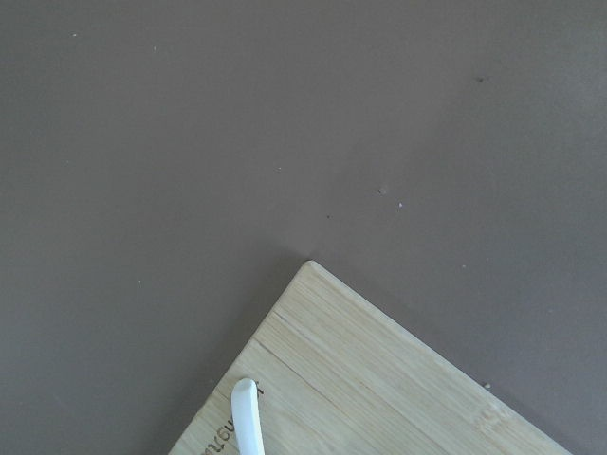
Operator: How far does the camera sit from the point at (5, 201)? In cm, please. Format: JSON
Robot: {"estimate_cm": 37.0}
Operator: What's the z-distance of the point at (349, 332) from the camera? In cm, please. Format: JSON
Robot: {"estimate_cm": 27.9}
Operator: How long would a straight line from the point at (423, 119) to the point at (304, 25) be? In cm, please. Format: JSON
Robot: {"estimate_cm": 11.0}
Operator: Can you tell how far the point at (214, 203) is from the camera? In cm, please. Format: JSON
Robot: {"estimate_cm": 32.4}
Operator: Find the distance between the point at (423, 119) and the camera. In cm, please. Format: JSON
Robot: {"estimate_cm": 29.0}
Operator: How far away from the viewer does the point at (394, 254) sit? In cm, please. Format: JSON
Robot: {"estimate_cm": 29.1}
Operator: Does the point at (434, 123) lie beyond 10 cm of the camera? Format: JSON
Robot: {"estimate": true}
